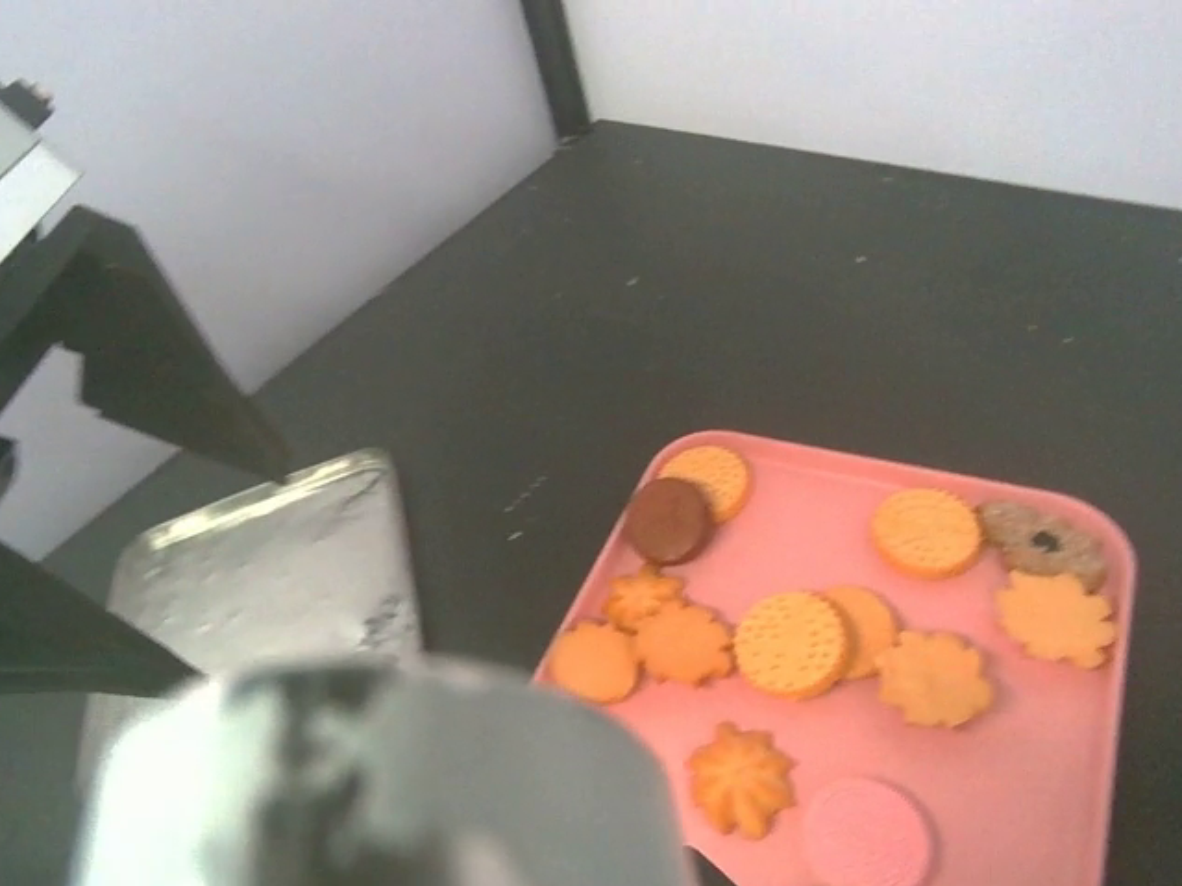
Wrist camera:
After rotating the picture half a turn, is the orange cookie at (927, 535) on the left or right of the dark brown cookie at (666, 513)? Left
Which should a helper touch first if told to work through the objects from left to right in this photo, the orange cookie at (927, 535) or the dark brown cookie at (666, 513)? The dark brown cookie
